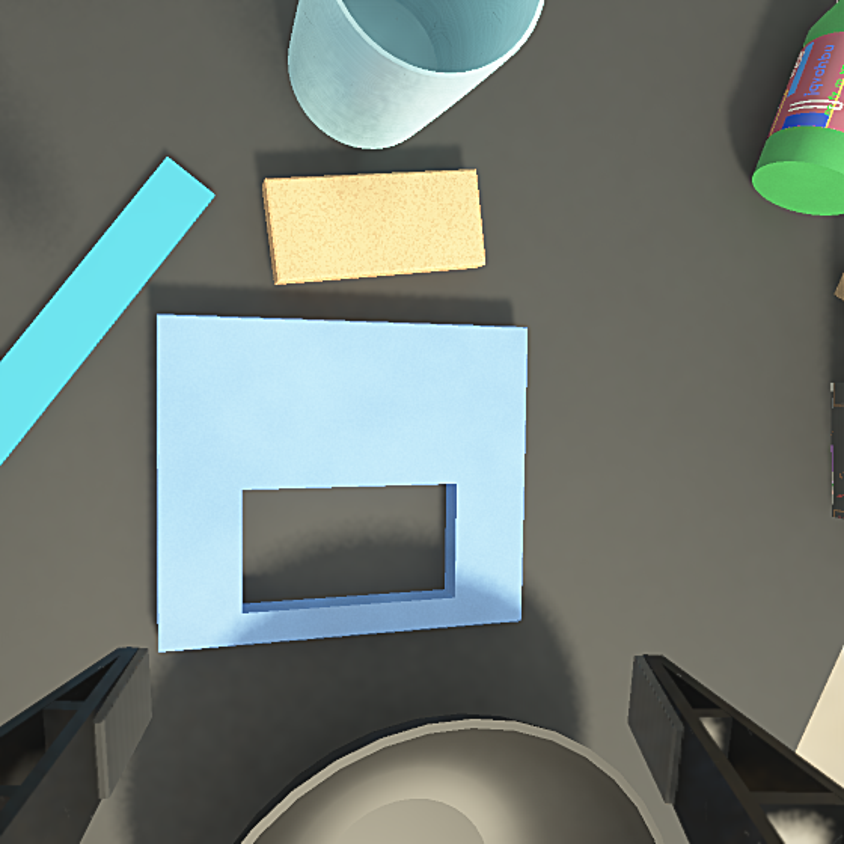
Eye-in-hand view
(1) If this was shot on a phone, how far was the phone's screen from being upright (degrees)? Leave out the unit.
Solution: 72
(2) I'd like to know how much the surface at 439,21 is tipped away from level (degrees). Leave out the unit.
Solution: 87
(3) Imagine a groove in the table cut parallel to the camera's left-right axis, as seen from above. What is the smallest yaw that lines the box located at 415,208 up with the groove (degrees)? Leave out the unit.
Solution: 7
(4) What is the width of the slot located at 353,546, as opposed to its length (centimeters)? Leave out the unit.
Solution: 4.3
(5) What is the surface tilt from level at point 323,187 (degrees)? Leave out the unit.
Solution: 0
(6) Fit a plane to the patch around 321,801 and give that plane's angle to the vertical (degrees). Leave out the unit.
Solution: 56
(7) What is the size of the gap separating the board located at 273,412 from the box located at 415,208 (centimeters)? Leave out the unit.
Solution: 1.2
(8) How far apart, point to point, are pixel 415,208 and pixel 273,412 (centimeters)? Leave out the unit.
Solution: 8.7
